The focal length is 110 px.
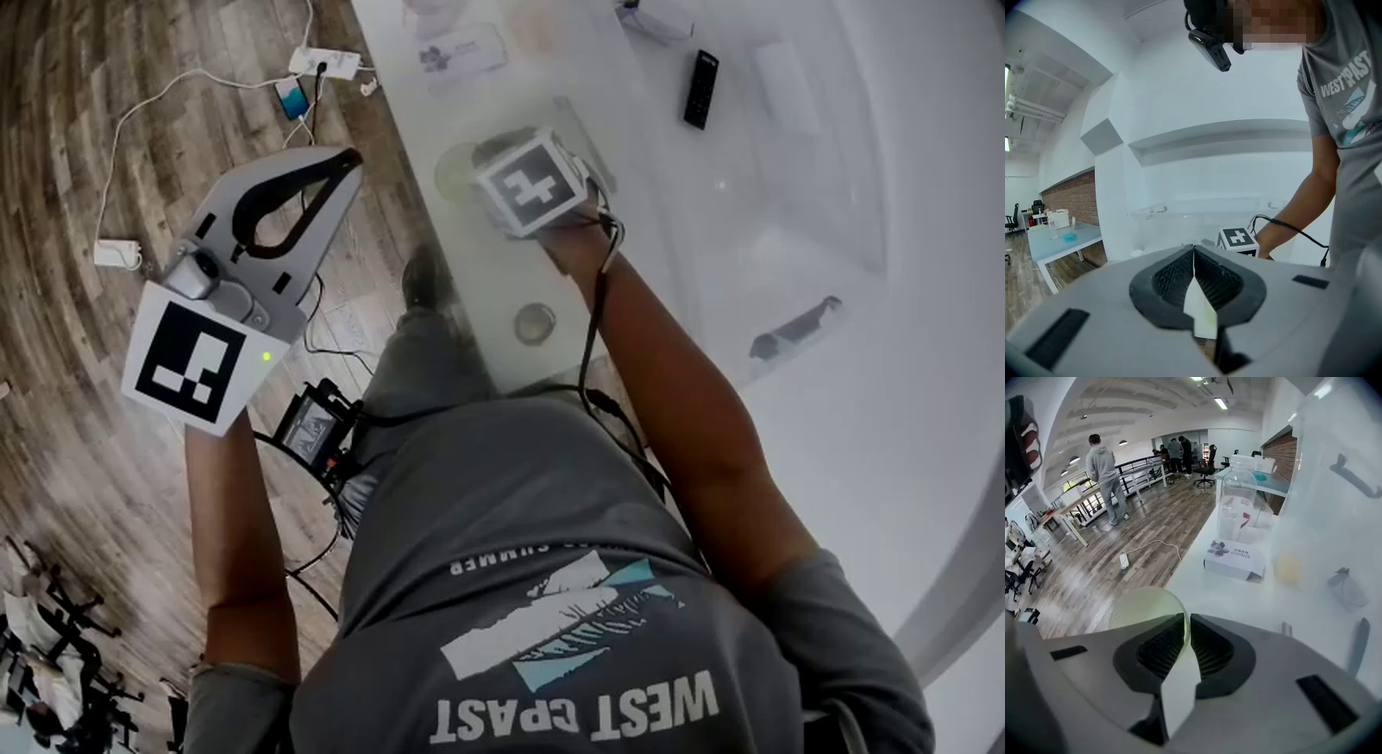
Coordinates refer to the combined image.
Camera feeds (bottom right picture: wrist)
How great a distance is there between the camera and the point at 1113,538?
1623 mm

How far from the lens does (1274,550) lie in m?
0.273

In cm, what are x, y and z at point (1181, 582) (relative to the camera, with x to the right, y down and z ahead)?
(-2.3, 3.6, 22.7)

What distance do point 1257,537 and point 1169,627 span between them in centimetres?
33.6

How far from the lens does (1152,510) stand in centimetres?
206.1

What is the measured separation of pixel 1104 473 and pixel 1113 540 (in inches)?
44.91

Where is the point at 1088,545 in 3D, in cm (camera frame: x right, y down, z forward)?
(-196.0, -36.8, 156.8)

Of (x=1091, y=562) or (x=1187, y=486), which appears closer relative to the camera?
(x=1091, y=562)

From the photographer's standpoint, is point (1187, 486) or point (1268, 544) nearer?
point (1268, 544)

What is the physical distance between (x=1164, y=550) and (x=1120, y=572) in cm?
63.9

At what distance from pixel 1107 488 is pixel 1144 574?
1.649m

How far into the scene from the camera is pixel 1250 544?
291 mm

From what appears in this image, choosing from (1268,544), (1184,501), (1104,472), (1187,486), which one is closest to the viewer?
(1268,544)

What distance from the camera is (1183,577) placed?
0.235 meters

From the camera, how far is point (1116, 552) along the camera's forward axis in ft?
4.714

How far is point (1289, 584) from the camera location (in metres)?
0.212

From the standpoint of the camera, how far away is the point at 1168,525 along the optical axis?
174.8 centimetres
